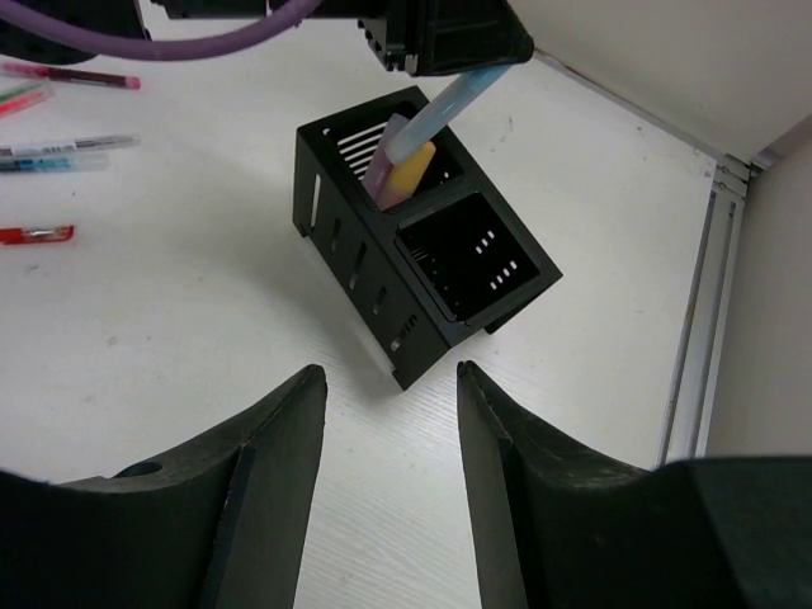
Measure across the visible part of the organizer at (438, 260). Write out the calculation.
Real span ≈ 14.7 cm
Edges: (333, 271), (484, 172)
Apparent span = √((484 - 333)² + (271 - 172)²) = 181 px
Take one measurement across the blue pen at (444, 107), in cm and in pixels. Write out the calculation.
Real span ≈ 9.4 cm
Edges: (389, 157), (489, 67)
Apparent span = √((489 - 389)² + (157 - 67)²) = 135 px
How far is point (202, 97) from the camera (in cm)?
49.1
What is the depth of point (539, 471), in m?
0.068
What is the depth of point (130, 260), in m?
0.418
